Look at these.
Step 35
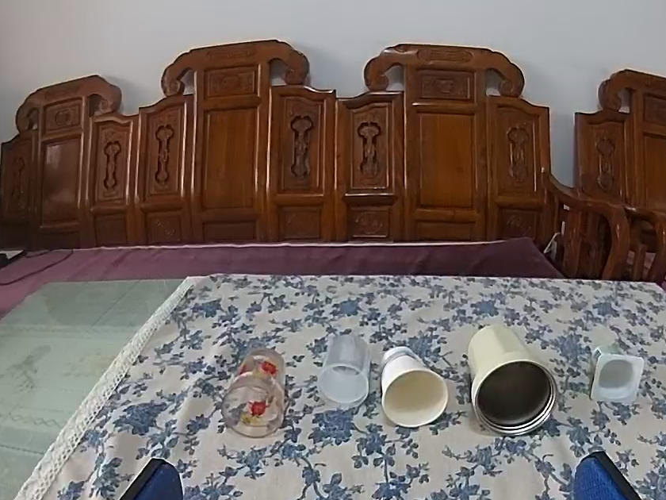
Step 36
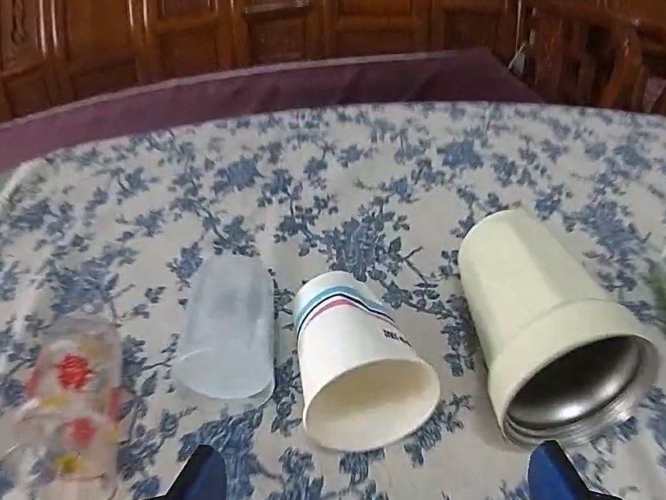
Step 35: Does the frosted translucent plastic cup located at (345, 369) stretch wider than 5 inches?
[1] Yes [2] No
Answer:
2
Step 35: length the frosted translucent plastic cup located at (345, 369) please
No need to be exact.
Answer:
3 inches.
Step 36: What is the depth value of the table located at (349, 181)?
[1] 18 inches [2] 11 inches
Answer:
1
